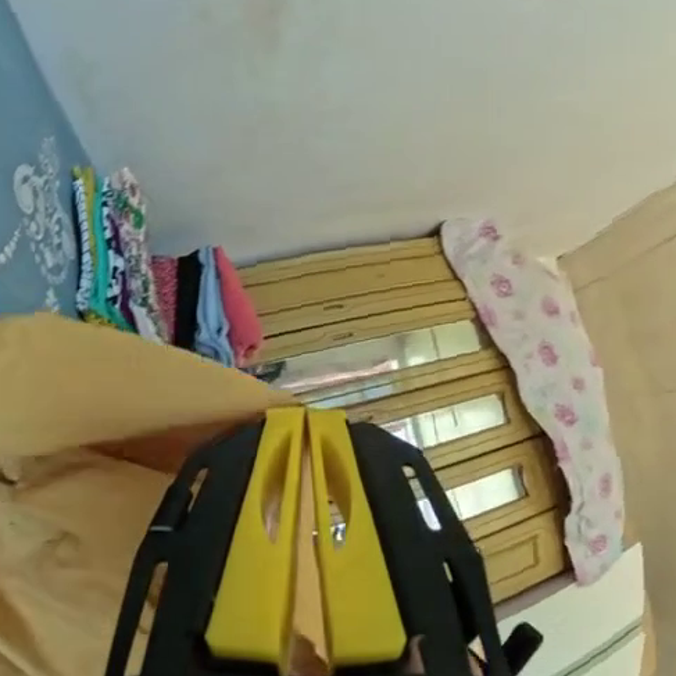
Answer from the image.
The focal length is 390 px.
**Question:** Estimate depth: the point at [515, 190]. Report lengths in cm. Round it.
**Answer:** 187 centimeters

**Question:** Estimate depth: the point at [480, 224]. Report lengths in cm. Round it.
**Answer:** 209 centimeters

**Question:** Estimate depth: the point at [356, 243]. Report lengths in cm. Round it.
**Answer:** 203 centimeters

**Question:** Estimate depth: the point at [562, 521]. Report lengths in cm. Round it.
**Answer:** 169 centimeters

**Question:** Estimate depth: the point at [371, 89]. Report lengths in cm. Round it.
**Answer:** 108 centimeters

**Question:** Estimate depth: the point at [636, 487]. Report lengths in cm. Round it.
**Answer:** 236 centimeters

